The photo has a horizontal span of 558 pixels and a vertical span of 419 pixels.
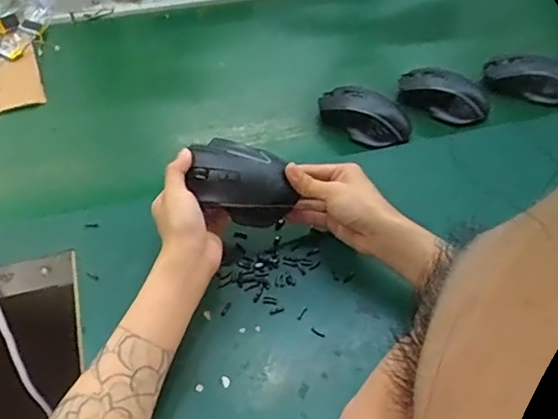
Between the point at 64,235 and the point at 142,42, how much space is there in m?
0.388

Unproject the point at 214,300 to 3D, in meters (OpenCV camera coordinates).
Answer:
(-0.059, 0.083, 0.506)

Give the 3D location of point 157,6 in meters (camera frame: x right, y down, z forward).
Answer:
(-0.201, -0.334, 0.909)

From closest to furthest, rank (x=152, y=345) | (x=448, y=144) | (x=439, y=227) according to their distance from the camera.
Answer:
(x=152, y=345)
(x=448, y=144)
(x=439, y=227)

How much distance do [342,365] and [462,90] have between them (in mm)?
390

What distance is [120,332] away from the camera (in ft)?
1.405

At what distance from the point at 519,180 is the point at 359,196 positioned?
34.6 cm

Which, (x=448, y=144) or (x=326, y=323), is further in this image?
(x=448, y=144)

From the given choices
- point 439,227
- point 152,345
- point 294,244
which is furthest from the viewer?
point 439,227

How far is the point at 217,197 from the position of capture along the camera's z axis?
50.6cm

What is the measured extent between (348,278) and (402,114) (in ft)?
0.780

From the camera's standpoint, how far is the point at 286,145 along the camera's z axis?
67.5cm

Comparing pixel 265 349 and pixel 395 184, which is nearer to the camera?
pixel 265 349

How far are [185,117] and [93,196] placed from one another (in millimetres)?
181

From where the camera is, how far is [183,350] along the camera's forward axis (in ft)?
1.553

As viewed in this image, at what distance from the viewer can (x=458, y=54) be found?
802 mm

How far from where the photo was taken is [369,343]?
48.7cm

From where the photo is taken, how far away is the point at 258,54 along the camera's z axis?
0.793m

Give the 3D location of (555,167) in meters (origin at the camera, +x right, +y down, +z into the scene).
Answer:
(0.368, -0.056, 0.737)

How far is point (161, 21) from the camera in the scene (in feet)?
2.838

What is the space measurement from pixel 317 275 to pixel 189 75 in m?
0.386

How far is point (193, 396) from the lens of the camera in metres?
0.453
